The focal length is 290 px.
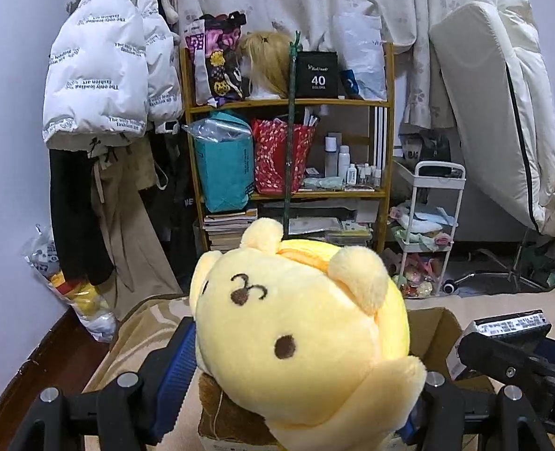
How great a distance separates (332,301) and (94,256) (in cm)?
95.9

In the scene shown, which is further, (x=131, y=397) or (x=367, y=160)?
(x=367, y=160)

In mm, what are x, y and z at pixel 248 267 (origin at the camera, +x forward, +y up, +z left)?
(97, -14, 10)

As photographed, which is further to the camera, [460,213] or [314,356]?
[460,213]

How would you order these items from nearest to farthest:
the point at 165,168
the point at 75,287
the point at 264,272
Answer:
1. the point at 264,272
2. the point at 75,287
3. the point at 165,168

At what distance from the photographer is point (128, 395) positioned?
0.200ft

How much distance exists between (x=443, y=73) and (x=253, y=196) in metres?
0.908

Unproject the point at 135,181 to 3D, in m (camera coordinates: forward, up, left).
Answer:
(0.890, 0.156, 0.478)

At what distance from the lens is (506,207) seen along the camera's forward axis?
74.7cm

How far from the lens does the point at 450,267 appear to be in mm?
1236

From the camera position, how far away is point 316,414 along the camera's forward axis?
0.068 m

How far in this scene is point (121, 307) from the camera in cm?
94.8

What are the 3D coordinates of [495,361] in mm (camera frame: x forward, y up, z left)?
(99, -64, -106)

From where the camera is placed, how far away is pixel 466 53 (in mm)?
660

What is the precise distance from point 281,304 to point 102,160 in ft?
2.974

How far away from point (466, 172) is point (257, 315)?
128.4cm

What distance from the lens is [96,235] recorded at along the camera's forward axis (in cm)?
81.1

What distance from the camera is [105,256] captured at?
0.858 meters

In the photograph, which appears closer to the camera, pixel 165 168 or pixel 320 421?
pixel 320 421

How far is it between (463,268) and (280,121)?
42.96 inches

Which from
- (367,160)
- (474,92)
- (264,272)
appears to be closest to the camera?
(264,272)

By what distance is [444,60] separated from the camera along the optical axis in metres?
0.848

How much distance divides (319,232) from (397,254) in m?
0.385
